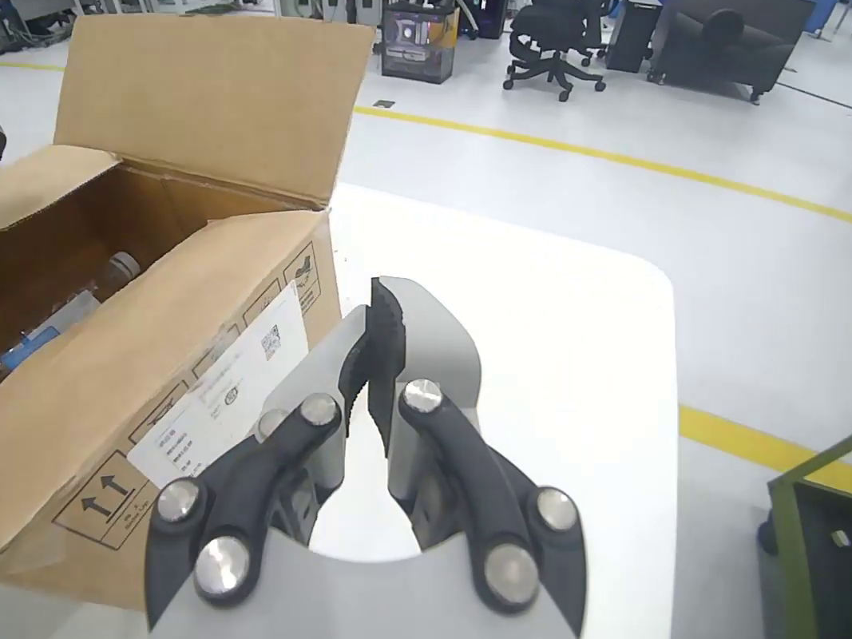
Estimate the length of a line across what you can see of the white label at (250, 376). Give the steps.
True span ~ 12.3 cm
Edge pixels: (152, 481), (303, 320)
Span in the image = sqrt((303 - 152)**2 + (481 - 320)**2) = 221 px
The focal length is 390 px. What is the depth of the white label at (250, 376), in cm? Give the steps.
Distance = focal length * true span / span in the image = 390 * 12.3 / 221 = 21.7 cm
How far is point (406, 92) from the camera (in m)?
2.508
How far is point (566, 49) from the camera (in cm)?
235.9
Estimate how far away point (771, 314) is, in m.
1.186
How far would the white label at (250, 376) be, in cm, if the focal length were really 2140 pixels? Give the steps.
Distance = focal length * true span / span in the image = 2140 * 12.3 / 221 = 119.1 cm
